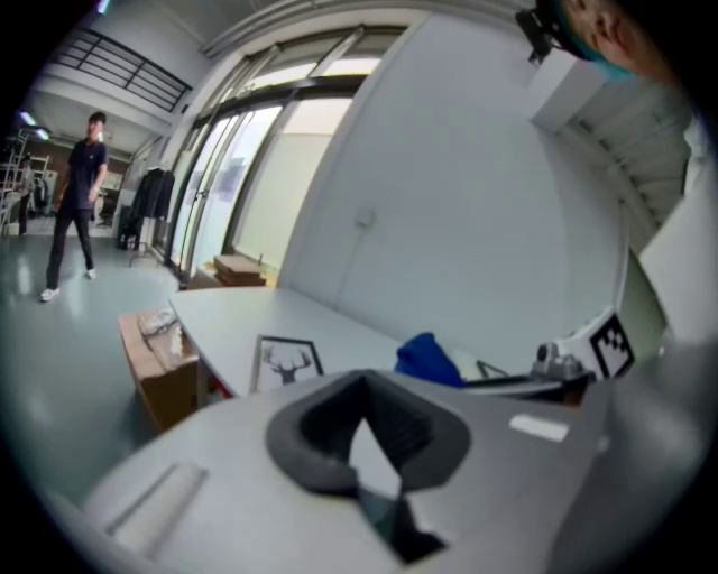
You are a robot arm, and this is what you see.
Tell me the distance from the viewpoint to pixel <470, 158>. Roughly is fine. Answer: 67 centimetres
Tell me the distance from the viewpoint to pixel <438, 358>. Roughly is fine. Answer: 16 centimetres
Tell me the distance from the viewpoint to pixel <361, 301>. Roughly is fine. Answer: 83 centimetres
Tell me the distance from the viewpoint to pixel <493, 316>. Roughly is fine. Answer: 68 centimetres
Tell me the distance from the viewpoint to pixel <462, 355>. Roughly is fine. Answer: 62 centimetres
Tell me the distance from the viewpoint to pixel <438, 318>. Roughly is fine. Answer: 75 centimetres
